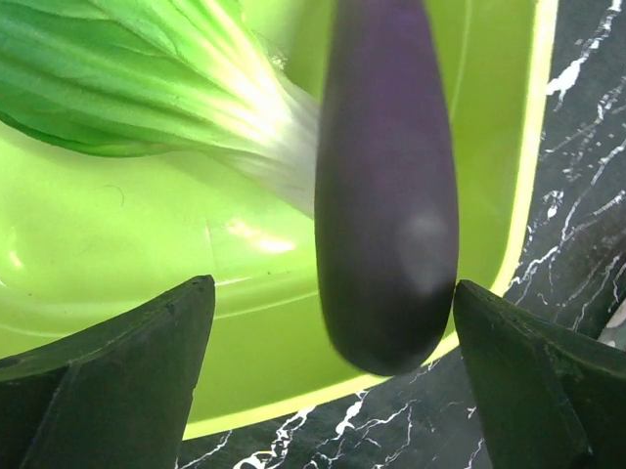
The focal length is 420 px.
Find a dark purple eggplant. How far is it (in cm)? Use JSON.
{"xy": [384, 186], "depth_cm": 12.6}
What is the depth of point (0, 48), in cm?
12.5
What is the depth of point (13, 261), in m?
0.205
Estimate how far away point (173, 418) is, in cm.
11.6
